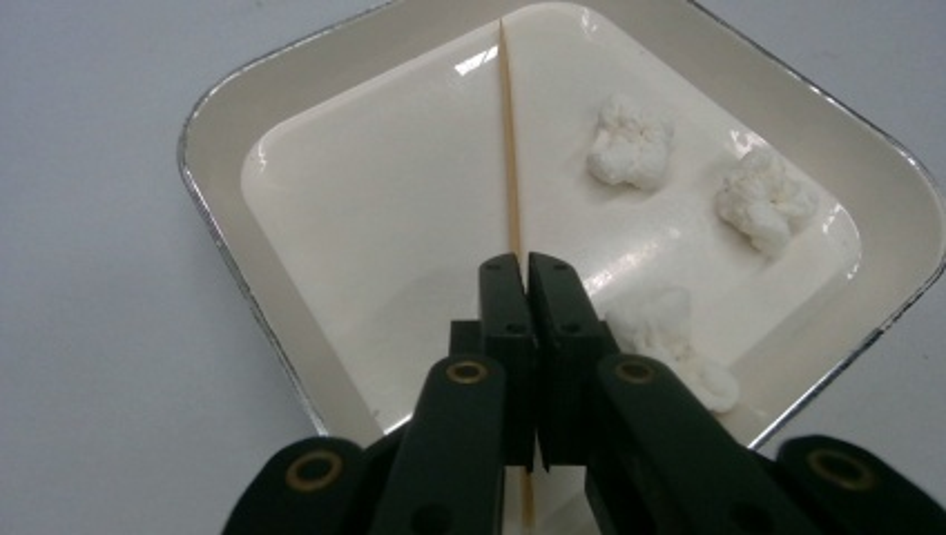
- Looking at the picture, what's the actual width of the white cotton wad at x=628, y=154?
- 20 millimetres, roughly.
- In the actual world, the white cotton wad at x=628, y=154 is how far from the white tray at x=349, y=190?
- 76 millimetres or so.
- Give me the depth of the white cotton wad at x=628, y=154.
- About 128 millimetres.
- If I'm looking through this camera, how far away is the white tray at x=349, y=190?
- Around 135 millimetres.
